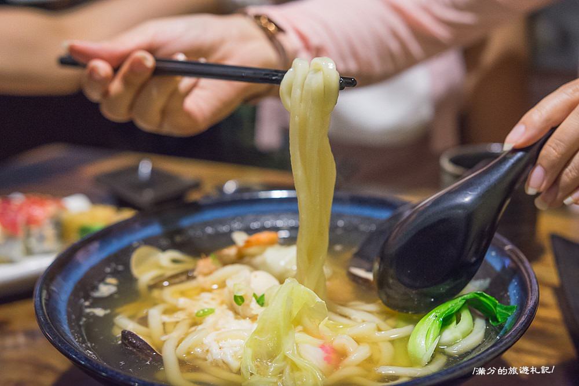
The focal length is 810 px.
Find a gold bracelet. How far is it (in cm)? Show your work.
Location: (271, 35)
Endpoints: (259, 14), (287, 64)
Span in the image = sqrt((287 - 259)^2 + (64 - 14)^2) = 57 px
Real span: about 4.1 cm
Depth = focal length * real span / span in the image = 810 * 4.1 / 57 = 58.3 cm
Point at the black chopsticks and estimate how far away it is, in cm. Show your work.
Location: (213, 71)
Endpoints: (58, 59), (355, 83)
Span in the image = sqrt((355 - 58)^2 + (83 - 59)^2) = 298 px
Real span: about 15.1 cm
Depth = focal length * real span / span in the image = 810 * 15.1 / 298 = 41.0 cm
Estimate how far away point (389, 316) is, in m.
0.400
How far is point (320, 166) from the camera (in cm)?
40.1
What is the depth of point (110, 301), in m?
0.419
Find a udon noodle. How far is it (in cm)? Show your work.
Location: (311, 160)
Endpoints: (311, 63), (321, 297)
Span in the image = sqrt((321 - 311)^2 + (297 - 63)^2) = 234 px
Real span: about 11.5 cm
Depth = focal length * real span / span in the image = 810 * 11.5 / 234 = 39.8 cm
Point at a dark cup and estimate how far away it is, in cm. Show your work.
Location: (519, 201)
Endpoints: (454, 147), (541, 252)
Span in the image = sqrt((541 - 454)^2 + (252 - 147)^2) = 136 px
Real span: about 8.3 cm
Depth = focal length * real span / span in the image = 810 * 8.3 / 136 = 49.4 cm
